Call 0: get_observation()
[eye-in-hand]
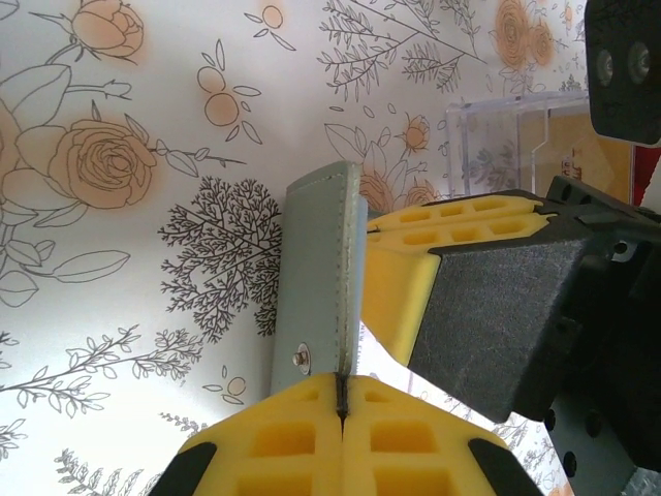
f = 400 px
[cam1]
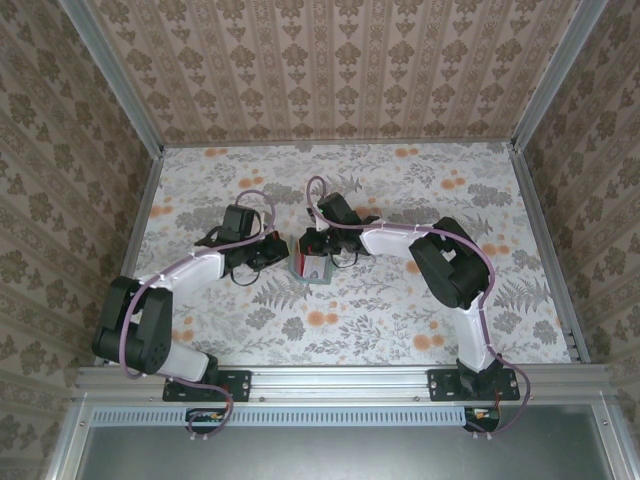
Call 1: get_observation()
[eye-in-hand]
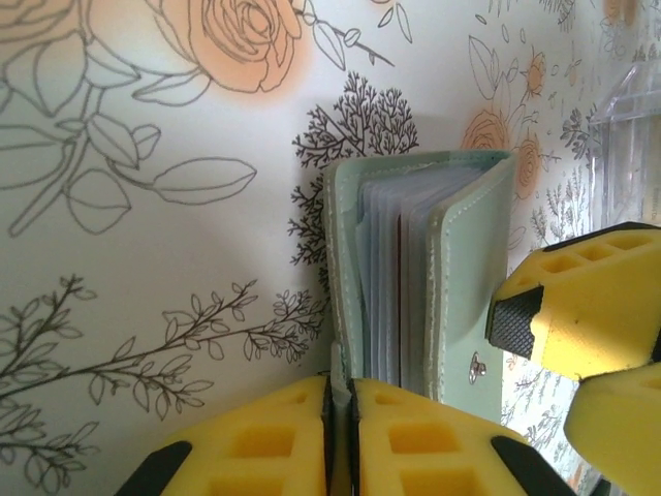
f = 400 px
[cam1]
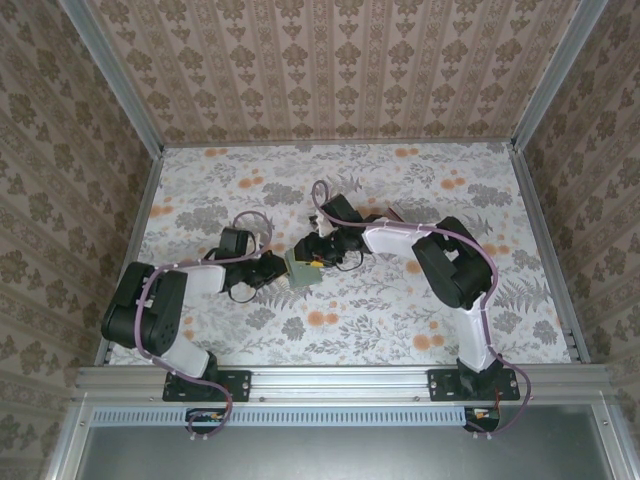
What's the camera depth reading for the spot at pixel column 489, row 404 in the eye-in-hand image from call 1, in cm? approx. 12.9 cm
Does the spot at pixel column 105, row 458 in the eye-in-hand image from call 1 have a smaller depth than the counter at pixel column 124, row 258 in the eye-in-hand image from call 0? yes
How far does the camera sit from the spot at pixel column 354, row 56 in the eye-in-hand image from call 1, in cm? approx. 9.5 cm
